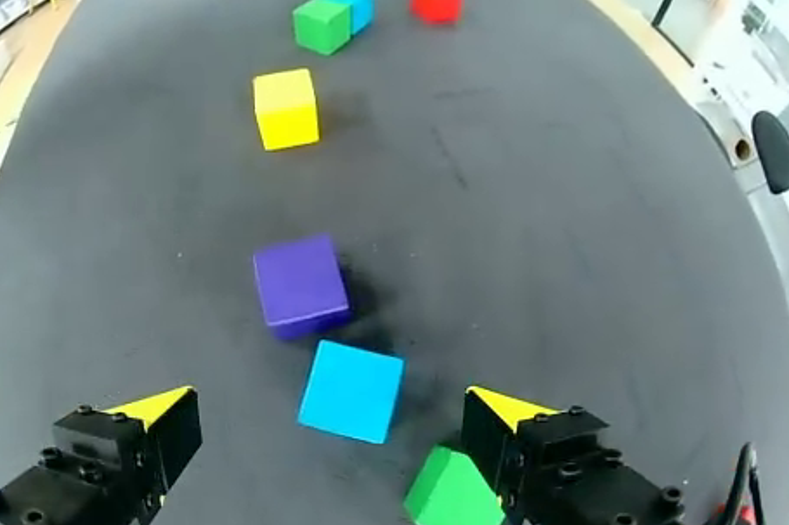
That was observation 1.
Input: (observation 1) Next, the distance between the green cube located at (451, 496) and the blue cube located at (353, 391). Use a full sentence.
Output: The Euclidean distance from the green cube located at (451, 496) to the blue cube located at (353, 391) measures 2.0 inches.
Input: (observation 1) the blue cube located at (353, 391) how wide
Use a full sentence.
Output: A grasp on the blue cube located at (353, 391) requires a jaw opening of about 1.2 inches.
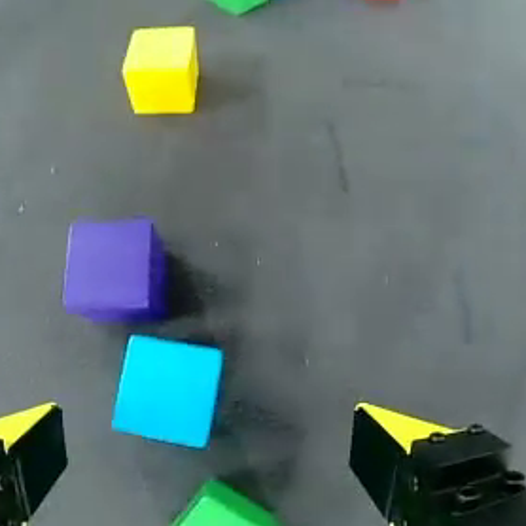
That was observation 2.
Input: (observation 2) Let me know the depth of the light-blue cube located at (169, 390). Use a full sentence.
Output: The light-blue cube located at (169, 390) is at a depth of 4.6 inches.
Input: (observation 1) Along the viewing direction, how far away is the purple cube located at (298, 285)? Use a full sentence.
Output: The distance from the camera to the purple cube located at (298, 285) is 5.1 inches.
